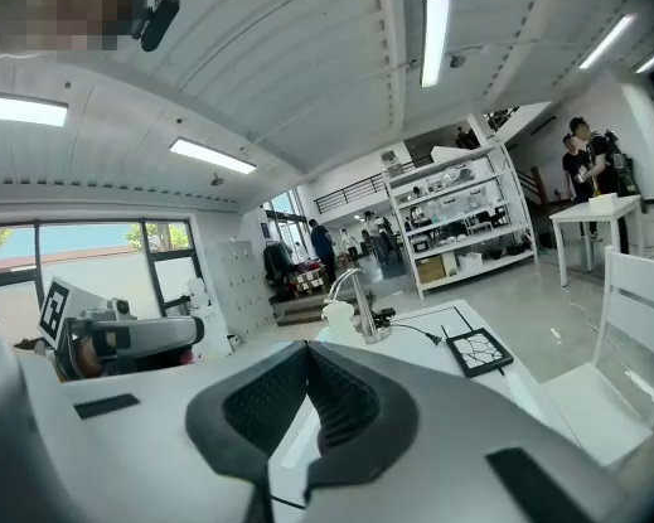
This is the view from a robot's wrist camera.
The camera depth at the surface at 434,204 is 266 centimeters.
From the viewpoint of this photo, the surface at 227,214 is 396 centimeters away.
Comparing the surface at 233,267 with the surface at 444,343, the object at greater depth is the surface at 233,267.
The depth of the surface at 151,260 is 242 centimeters.
